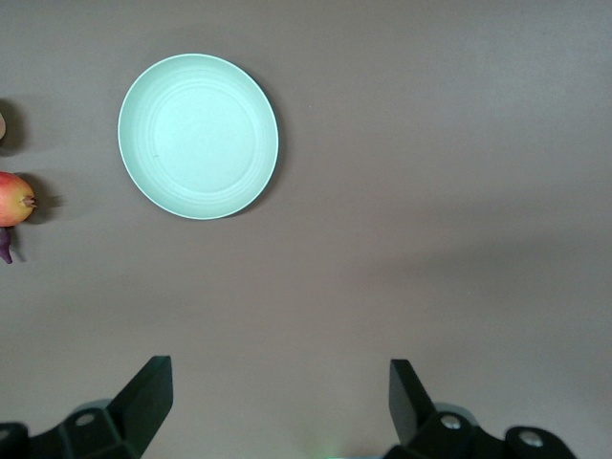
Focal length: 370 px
### Teleop check — nudging the hand 18 centimetres forward, would it still be short of the plate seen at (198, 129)? (Y/N)
Y.

### My fingers vs the plate: how far apart, left to right?
Left 14.4 centimetres.

### Where does the plate lie vertically with respect to the gripper's line of approach, according to the wrist camera?
Up 16.2 centimetres.

